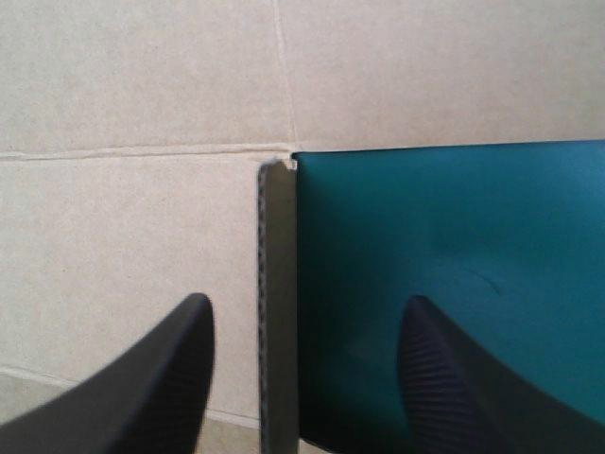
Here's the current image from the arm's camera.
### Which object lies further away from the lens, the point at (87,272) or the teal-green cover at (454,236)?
The point at (87,272) is the more distant one.

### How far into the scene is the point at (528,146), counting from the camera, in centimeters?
13.6 centimeters.

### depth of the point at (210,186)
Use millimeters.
Looks like 184 millimeters.

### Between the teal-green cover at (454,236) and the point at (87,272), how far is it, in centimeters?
Roughly 17.0 centimeters in a straight line.

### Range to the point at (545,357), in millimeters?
Its depth is about 148 millimeters.

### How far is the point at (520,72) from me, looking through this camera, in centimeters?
13.2 centimeters from the camera.

